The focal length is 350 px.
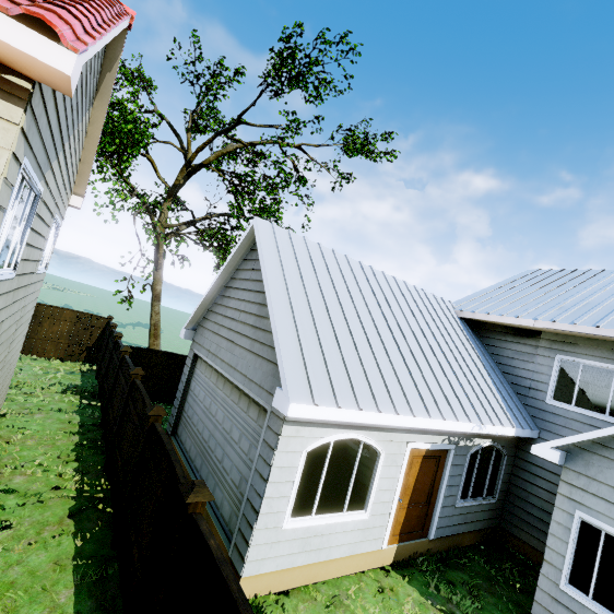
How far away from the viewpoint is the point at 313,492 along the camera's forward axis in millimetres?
6171

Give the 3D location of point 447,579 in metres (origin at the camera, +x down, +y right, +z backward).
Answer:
(5.91, 3.06, -7.45)

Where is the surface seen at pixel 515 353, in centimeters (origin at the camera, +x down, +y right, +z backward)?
(144, 646, -1051)

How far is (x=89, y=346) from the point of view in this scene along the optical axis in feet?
57.2

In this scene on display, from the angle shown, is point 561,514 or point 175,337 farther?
point 175,337

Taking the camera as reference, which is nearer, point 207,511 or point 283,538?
point 283,538

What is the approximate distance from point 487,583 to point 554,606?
5.98 ft

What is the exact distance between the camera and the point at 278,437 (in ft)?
18.6

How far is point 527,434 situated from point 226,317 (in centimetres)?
853

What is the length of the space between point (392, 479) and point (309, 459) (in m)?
2.25

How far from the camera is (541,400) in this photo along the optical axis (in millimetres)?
9613

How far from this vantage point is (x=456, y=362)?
930cm

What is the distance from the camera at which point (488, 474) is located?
923cm

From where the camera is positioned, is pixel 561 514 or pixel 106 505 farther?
pixel 106 505

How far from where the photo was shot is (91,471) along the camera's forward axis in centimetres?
829

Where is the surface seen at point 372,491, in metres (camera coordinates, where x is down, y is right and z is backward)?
(3.63, 1.30, -6.84)

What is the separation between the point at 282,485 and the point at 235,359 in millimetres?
2935

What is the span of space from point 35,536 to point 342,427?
5361mm

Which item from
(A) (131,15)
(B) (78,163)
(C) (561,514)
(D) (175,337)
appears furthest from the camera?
(D) (175,337)

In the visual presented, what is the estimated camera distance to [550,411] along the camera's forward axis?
936 cm

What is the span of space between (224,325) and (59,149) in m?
4.71

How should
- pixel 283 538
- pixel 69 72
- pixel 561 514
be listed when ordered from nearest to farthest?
pixel 69 72
pixel 283 538
pixel 561 514

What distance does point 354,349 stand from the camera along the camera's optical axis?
696cm
